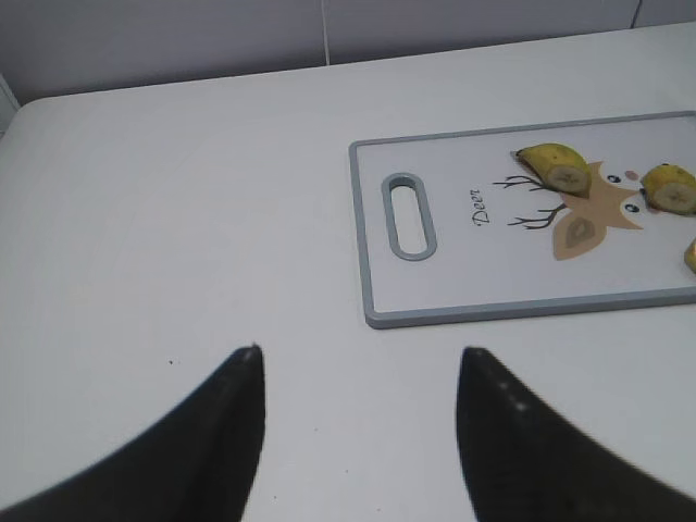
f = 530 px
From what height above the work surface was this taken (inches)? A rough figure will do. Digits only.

14

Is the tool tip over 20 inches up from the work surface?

no

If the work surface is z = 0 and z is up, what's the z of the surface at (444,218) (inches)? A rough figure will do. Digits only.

0

